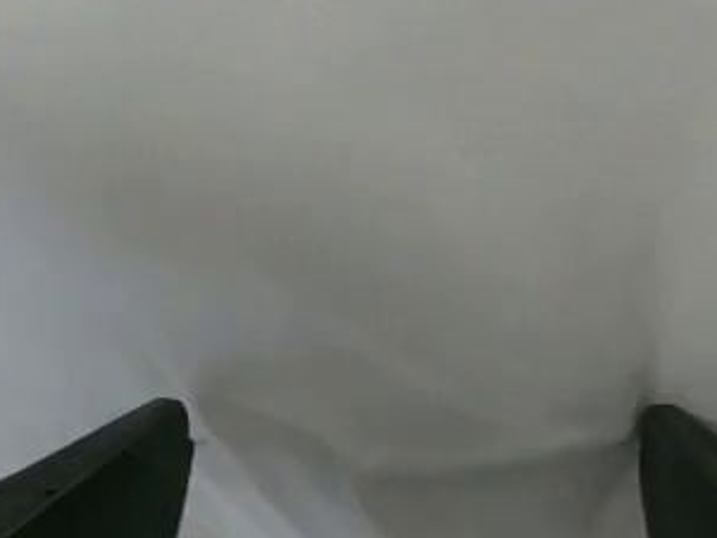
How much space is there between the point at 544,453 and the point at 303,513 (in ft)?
0.198

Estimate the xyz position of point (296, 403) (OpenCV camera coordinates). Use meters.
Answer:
(-0.013, 0.028, 0.200)

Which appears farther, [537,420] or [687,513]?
[537,420]

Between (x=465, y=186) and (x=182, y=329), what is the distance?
0.254 ft

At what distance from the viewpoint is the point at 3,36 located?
188mm

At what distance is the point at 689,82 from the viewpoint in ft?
0.430

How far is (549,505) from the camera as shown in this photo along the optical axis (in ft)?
0.606

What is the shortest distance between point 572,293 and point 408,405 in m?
0.045

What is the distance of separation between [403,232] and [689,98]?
5.6cm

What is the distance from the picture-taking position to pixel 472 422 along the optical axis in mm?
182

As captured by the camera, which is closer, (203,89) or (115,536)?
(115,536)

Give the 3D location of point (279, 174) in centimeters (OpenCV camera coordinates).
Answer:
(-1.4, -1.7, 17.5)

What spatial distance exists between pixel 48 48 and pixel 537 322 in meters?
0.104

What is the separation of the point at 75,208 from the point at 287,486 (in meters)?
0.074

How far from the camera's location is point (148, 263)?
0.201m

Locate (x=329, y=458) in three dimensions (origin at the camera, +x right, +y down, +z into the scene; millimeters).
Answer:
(-6, 40, 202)

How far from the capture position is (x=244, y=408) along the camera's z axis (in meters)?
0.206

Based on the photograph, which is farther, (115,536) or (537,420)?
(537,420)

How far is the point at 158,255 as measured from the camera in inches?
7.83

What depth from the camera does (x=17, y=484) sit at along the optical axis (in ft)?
0.364

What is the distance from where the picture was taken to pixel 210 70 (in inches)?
6.73
